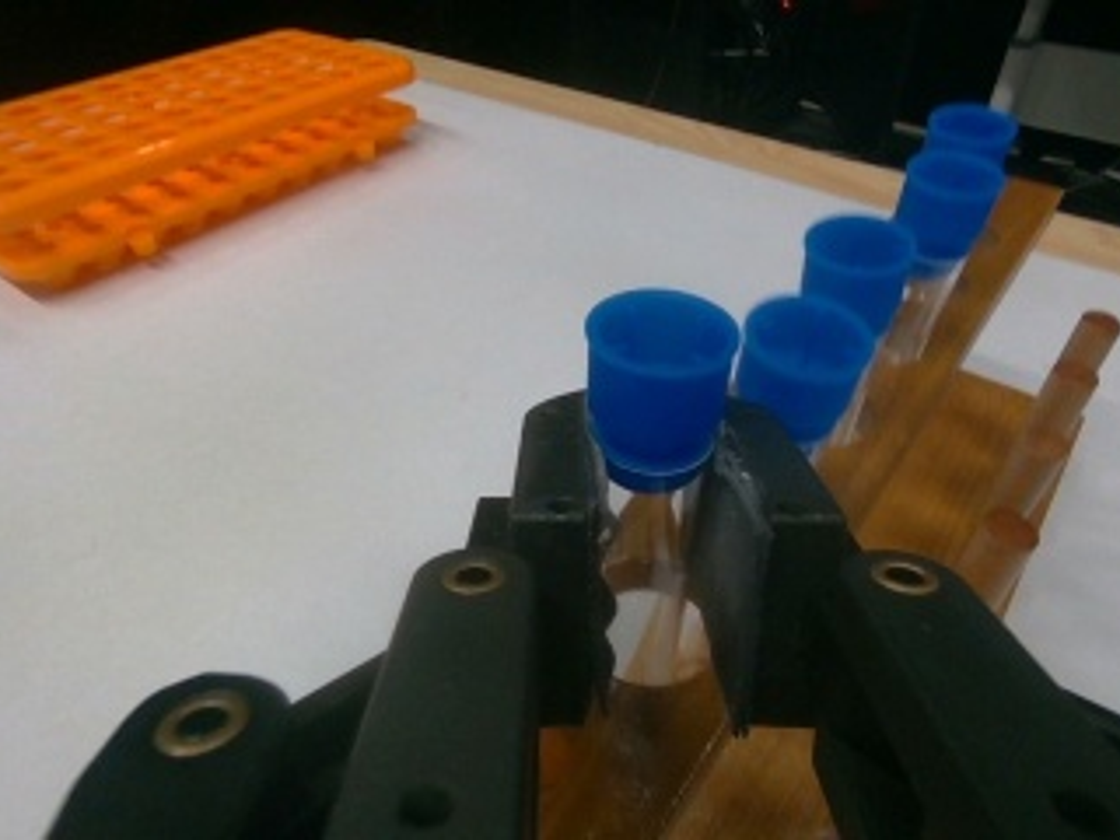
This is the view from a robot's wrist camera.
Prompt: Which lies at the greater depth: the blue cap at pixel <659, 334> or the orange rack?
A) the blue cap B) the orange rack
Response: B) the orange rack

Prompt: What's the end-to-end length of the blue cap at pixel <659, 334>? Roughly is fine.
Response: 0.02 m.

